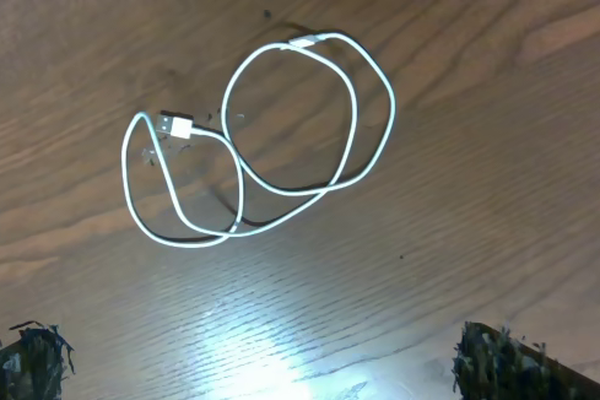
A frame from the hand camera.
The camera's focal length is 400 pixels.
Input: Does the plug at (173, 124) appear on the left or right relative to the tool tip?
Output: Going by the photo, left.
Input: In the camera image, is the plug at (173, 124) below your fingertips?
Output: No.
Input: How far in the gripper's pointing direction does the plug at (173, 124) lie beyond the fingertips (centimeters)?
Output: Approx. 22.0 centimeters.
